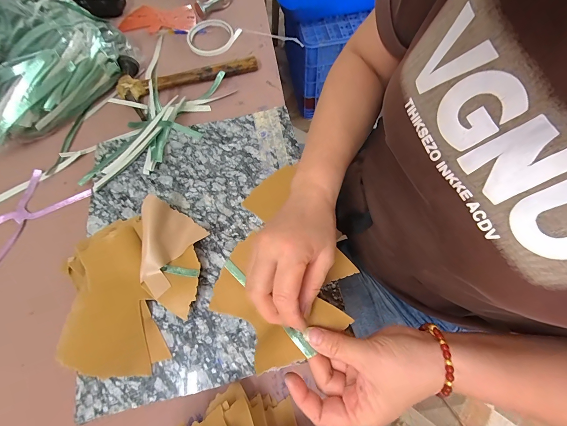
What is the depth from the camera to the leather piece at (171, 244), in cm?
31.4
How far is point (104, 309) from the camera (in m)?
0.291
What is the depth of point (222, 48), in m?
0.514
